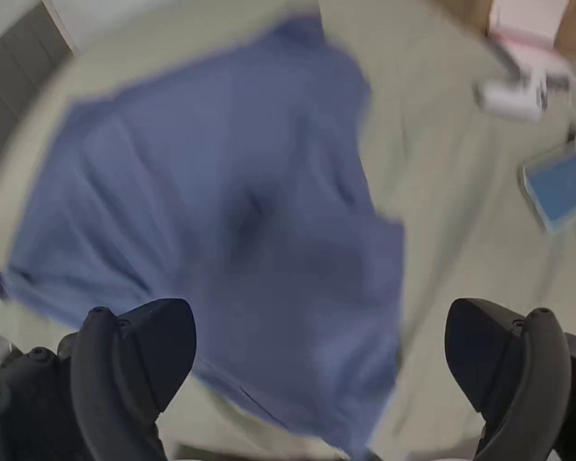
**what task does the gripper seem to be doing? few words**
probably handling or folding fabric

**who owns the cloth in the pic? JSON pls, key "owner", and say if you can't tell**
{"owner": "can't tell from the photo"}

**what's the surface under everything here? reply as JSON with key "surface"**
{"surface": "pale greenish-beige cloth-like covering"}

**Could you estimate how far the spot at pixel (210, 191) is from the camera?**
27.6 centimeters

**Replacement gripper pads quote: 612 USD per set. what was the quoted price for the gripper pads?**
The quoted price is 612 USD per set.

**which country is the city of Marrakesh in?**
Marrakesh is in Morocco.

